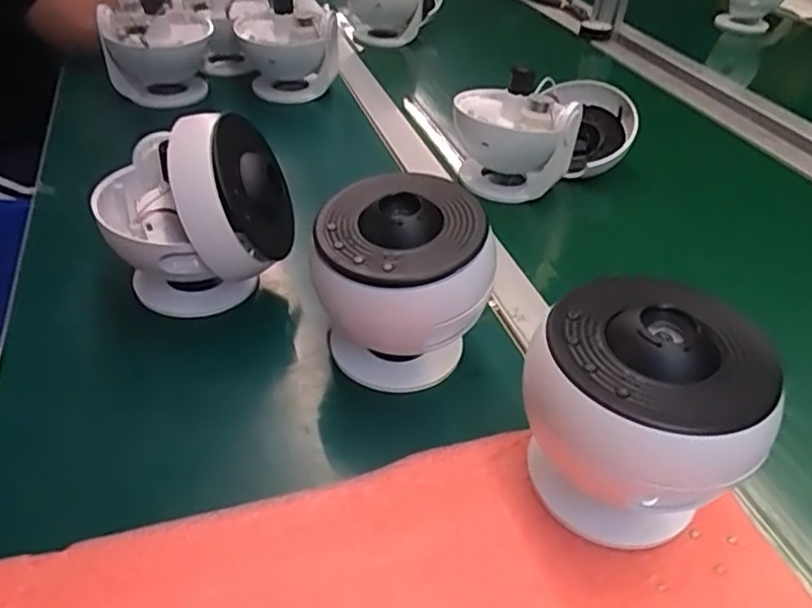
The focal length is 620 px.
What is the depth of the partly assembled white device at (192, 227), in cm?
45.2
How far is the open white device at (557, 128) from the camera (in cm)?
63.2
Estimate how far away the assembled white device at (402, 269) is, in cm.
40.2
